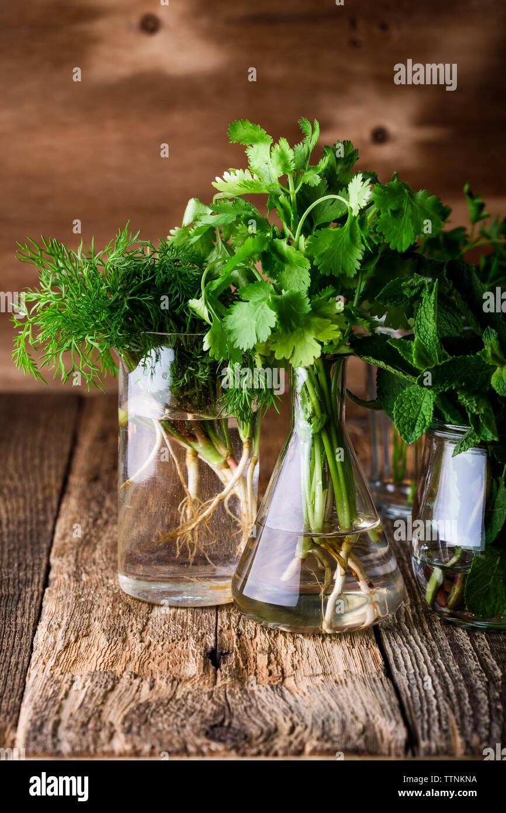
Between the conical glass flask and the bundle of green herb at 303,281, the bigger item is the bundle of green herb.
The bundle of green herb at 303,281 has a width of 5 inches.
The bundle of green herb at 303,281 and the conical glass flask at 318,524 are 5 inches apart.
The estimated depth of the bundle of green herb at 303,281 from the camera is 24 inches.
